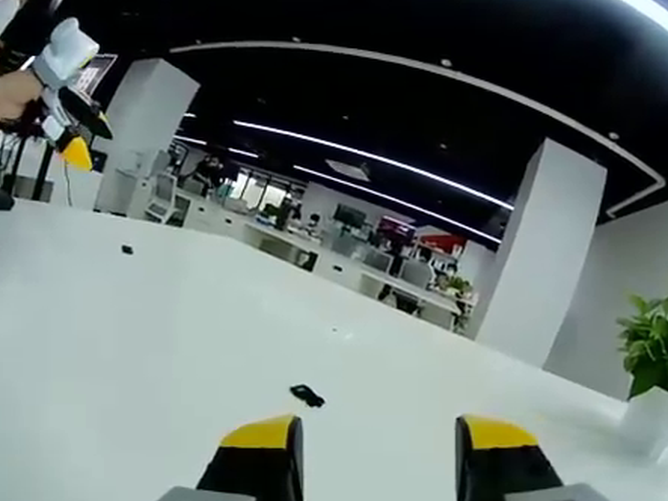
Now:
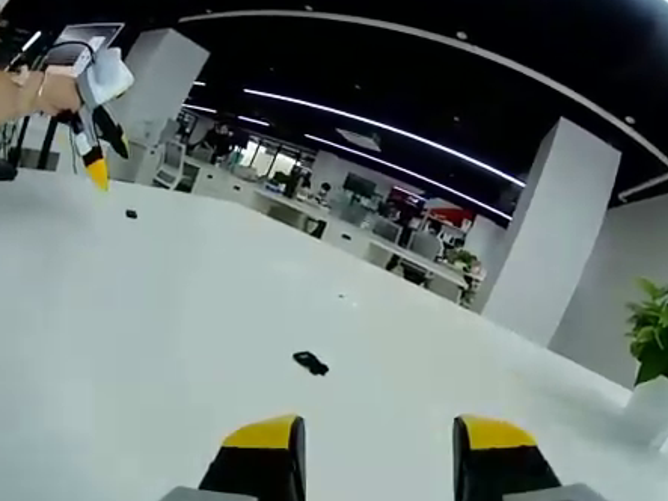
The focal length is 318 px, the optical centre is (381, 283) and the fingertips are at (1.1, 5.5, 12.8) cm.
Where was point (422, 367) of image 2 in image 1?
[417, 395]
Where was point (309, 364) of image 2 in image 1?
[305, 397]
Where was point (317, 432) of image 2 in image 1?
[314, 457]
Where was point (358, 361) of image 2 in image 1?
[355, 392]
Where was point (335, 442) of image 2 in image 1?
[334, 468]
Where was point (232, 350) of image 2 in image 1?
[230, 383]
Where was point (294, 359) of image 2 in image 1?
[291, 392]
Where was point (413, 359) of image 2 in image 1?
[408, 388]
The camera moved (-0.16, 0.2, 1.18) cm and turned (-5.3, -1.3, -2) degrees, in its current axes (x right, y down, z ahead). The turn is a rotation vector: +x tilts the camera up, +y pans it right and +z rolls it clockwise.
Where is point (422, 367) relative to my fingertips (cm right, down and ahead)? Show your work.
In image 1: (417, 395)
Lens distortion: small
Corrected for the turn = (417, 395) rotated by (5.3, 1.3, 2) degrees = (420, 364)
Parallax in y = 364 - 367 = -3 px, too small to triangulate
Estimated depth ~ 37.9 cm
Right of the camera ~ 5.1 cm
Down from the camera ~ 10.2 cm
From the fingertips = (right, down, depth) - fingertips = (5.1, 10.2, 37.9) - (1.1, 5.5, 12.8) = (4.0, 4.7, 25.1) cm
Is that point where the fingertips would close? no
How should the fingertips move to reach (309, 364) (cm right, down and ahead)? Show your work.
In image 1: (305, 397)
Lens distortion: small
Corrected for the turn = (305, 397) rotated by (5.3, 1.3, 2) degrees = (311, 362)
Parallax in x = 311 - 309 = 2 px, too small to triangulate
Estimated depth ~ 26.6 cm
Right of the camera ~ -6.2 cm
Down from the camera ~ 7.0 cm
From the fingertips = (right, down, depth) - fingertips = (-6.2, 7.0, 26.6) - (1.1, 5.5, 12.8) = (-7.3, 1.5, 13.8) cm
Is that point where the fingertips would close? no
